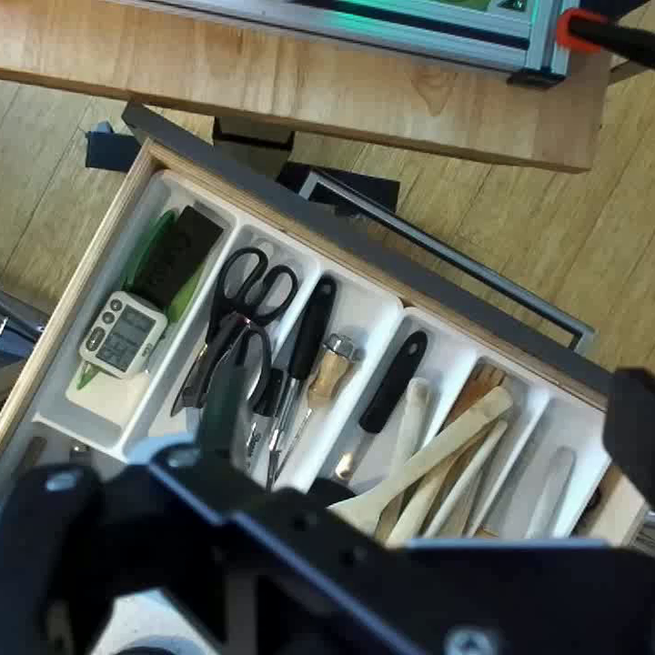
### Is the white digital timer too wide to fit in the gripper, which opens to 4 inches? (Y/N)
N.

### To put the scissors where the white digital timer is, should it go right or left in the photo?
Left.

